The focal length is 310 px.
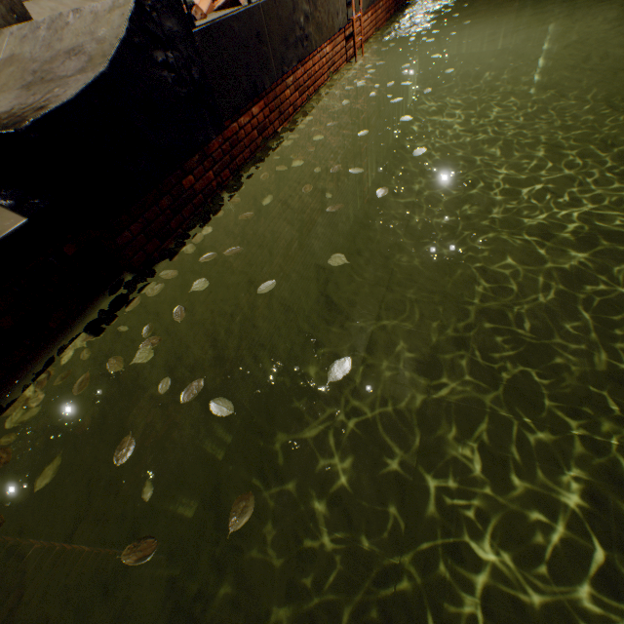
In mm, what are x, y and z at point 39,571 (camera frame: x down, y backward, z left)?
(1854, -2227, 1945)

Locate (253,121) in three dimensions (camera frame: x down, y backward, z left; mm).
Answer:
(-2172, -3555, 661)

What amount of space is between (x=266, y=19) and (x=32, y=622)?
5691mm

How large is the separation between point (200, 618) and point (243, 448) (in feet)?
6.06

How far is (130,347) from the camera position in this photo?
111 inches

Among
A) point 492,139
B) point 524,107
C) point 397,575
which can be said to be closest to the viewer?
point 397,575

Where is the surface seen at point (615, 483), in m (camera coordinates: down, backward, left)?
(2.38, -4.33, -4.22)

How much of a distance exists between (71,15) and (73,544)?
407 centimetres

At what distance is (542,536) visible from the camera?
4.20 metres

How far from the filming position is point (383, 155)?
9484 mm

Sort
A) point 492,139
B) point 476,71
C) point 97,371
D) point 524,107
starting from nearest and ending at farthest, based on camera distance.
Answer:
point 97,371 < point 492,139 < point 524,107 < point 476,71

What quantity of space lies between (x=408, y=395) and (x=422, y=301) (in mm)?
2224

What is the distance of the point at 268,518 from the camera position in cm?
430

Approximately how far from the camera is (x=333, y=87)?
211 inches

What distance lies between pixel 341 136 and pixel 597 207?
7.18 m

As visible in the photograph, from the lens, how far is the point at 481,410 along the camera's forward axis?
205 inches

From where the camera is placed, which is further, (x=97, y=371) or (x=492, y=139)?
(x=492, y=139)

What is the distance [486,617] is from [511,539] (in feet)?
3.17

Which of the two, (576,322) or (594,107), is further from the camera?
(594,107)

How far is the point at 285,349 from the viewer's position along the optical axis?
17.7 feet

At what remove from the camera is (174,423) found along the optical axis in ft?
11.5

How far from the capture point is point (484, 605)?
12.7ft

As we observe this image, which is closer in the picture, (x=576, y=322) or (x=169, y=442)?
(x=169, y=442)
